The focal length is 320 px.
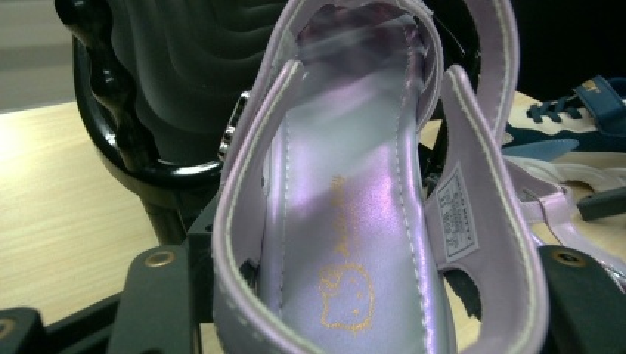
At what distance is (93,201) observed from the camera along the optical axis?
27.8cm

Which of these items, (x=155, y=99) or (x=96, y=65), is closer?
(x=96, y=65)

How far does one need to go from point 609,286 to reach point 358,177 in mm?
61

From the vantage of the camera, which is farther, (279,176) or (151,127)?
(151,127)

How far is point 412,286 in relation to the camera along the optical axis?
0.265 ft

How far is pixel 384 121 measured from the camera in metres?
0.116

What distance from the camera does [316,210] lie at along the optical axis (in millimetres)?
94

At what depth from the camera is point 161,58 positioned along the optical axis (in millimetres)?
201

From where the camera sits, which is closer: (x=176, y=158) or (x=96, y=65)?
(x=96, y=65)

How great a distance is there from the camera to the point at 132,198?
0.930 feet

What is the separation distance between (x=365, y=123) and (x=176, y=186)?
0.314 ft

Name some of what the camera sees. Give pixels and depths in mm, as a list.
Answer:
- sandal [355, 221]: 91 mm
- black shelf [185, 74]: 201 mm

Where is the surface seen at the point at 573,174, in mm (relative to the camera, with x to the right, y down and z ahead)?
(251, -3, 307)

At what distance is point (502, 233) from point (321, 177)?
5.2 cm

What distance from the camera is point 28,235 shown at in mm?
247

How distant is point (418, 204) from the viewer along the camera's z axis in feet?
0.307

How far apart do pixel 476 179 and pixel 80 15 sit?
135 mm

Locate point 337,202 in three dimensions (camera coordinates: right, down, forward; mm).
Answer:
(7, 7, 95)
